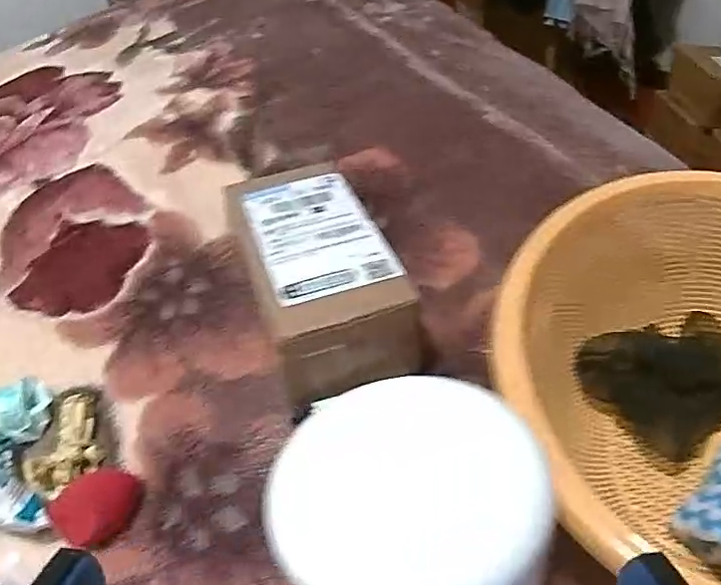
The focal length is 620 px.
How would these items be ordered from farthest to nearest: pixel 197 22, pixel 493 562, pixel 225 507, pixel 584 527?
pixel 197 22 → pixel 225 507 → pixel 584 527 → pixel 493 562

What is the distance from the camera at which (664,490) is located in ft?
0.99

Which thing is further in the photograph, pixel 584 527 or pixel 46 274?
pixel 46 274

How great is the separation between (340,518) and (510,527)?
54 millimetres

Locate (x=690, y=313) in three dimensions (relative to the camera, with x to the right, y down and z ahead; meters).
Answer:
(0.208, 0.006, 0.349)

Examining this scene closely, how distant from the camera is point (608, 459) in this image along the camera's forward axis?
325mm

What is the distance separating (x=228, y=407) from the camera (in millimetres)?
388

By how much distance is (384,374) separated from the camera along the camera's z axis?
378mm

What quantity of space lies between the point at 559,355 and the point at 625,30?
4.346ft

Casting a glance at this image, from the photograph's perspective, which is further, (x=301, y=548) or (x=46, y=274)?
(x=46, y=274)

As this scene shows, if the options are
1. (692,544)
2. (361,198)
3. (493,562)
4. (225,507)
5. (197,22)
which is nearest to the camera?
(493,562)

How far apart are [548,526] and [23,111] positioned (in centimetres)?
91.1

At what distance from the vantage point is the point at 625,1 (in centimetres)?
126.4

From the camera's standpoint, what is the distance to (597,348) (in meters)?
0.33

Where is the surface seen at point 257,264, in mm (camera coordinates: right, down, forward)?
(-64, -18, 382)

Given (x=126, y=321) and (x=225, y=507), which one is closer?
(x=225, y=507)

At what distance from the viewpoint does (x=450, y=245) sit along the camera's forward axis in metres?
0.47

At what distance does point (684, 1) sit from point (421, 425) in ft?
5.82

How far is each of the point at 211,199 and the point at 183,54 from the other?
0.36 meters

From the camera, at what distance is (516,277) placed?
0.30 m

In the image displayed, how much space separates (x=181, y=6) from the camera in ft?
3.26

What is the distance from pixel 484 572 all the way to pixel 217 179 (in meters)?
0.48

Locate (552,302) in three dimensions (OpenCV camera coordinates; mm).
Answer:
(103, 3, 318)
